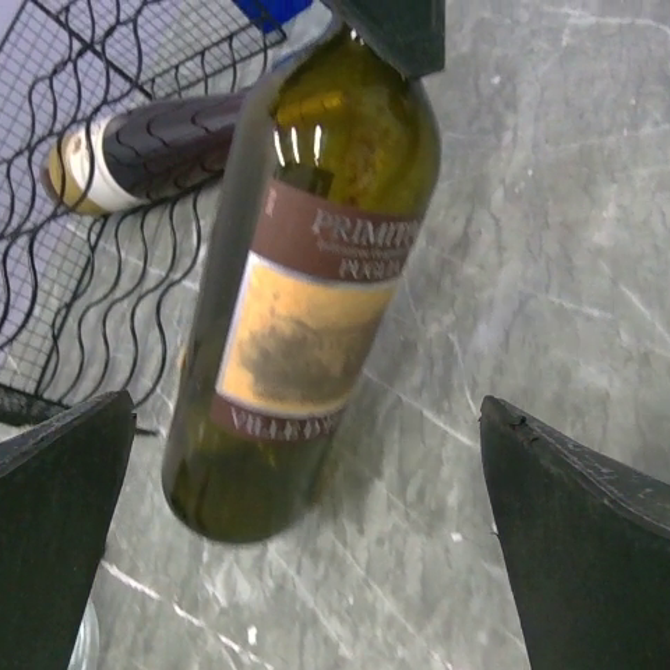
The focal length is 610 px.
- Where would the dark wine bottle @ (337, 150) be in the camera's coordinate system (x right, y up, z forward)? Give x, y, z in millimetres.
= (2, 58, 185)
